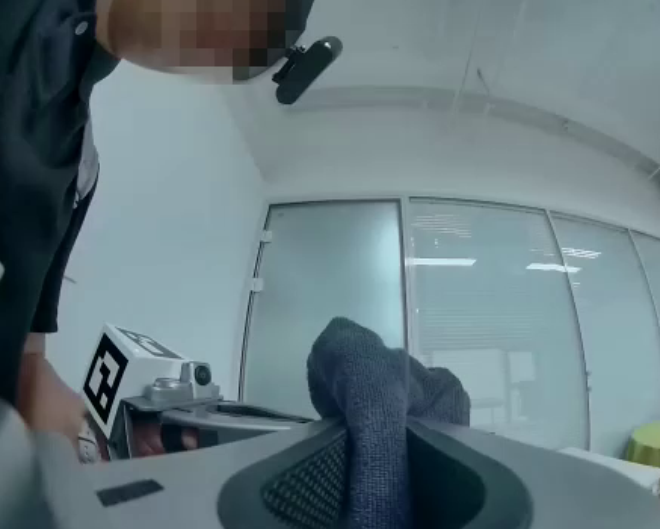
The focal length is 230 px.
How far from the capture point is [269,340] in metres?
1.233

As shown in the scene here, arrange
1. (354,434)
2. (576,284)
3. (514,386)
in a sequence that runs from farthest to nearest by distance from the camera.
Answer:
(576,284)
(514,386)
(354,434)

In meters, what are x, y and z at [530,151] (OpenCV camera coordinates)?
(1.737, -1.120, 1.532)

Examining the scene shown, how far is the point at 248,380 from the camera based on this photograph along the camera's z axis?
115.7cm

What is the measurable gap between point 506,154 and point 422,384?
2.275m

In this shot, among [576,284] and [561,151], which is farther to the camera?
[561,151]

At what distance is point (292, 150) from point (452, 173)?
1.302 meters

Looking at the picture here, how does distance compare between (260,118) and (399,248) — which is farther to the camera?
(260,118)

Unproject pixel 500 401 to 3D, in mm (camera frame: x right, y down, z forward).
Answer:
(852, 679, 820)

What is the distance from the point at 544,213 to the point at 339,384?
1980 mm

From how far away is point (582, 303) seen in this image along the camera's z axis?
90.3cm

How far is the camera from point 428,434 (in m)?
0.066

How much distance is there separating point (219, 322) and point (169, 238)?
1.610ft

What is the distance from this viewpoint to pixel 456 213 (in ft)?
4.479

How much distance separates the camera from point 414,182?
152.4 cm

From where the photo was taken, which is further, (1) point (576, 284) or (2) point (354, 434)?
(1) point (576, 284)

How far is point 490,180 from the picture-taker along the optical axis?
143.5cm

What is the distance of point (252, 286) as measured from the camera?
1.400 meters

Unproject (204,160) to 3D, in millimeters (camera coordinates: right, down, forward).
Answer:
(-622, -516, 1075)

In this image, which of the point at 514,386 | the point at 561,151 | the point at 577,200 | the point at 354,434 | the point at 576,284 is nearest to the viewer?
the point at 354,434

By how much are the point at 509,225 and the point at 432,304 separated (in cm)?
82.1

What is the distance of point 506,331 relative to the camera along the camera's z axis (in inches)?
38.22

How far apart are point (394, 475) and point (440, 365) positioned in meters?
1.139
